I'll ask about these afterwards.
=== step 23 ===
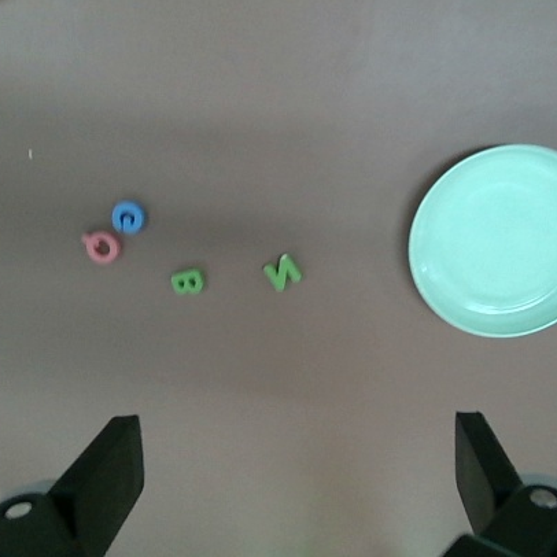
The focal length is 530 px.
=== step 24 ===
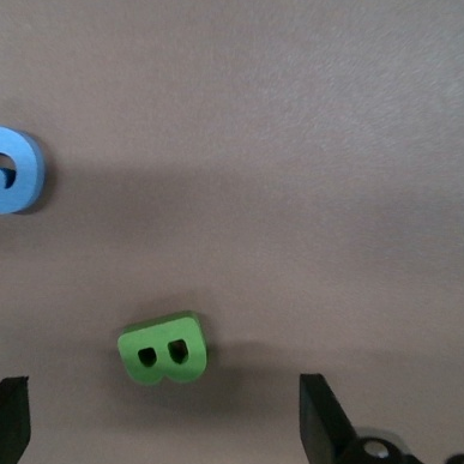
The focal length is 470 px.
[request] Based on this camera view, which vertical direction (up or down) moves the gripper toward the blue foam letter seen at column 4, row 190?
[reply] up
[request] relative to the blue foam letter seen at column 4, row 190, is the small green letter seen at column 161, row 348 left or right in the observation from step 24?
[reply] right
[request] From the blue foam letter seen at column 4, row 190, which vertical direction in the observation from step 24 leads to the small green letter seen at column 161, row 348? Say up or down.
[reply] down
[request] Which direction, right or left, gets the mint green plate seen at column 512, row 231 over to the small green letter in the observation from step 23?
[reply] left
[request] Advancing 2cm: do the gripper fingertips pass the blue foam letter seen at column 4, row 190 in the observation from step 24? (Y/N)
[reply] Y
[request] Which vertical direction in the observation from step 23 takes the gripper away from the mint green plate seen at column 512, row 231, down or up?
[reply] down
